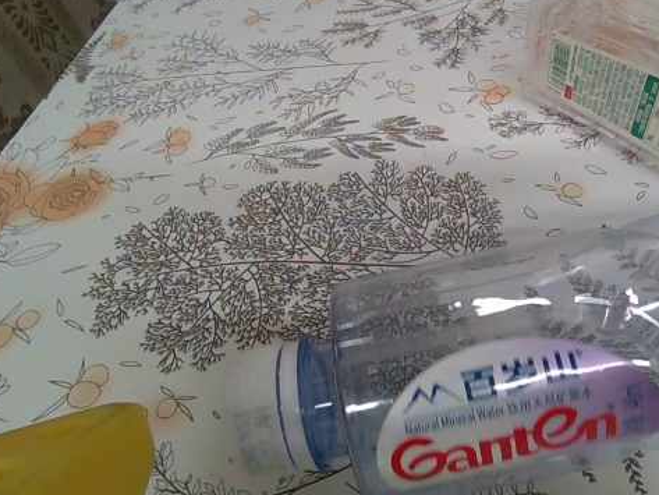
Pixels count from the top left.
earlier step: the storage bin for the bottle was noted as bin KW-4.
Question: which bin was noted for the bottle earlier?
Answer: it was noted as bin KW-4.

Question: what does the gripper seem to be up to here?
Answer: it looks like it's moving in to pick up a bottle lying on its side.

Question: Work out how the tool tip must move in its own frame to touch the green-and-white label at pixel (641, 105). Roughly is fine.
Answer: Right 8cm, then up 3cm, then forward 12cm.

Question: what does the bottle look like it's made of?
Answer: clear plastic

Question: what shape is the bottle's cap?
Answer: a short cylinder

